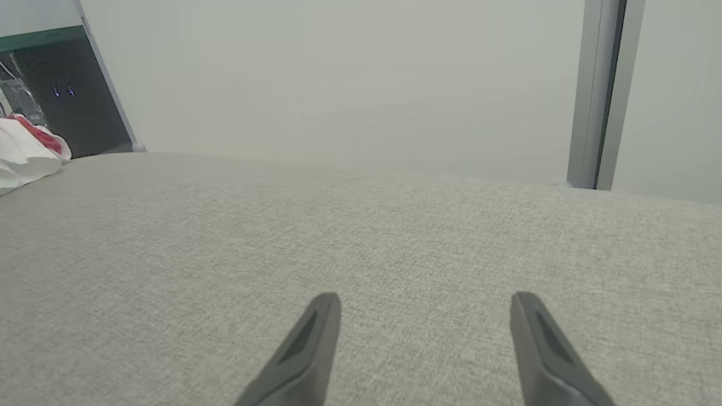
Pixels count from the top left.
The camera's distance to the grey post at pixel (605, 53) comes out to 477 millimetres.
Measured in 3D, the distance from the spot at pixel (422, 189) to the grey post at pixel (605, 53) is 364 millimetres.
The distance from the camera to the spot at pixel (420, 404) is 109 millimetres.
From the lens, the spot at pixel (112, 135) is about 1872 millimetres away.
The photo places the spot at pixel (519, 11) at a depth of 511 millimetres.
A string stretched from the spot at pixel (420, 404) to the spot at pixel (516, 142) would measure 522 millimetres.
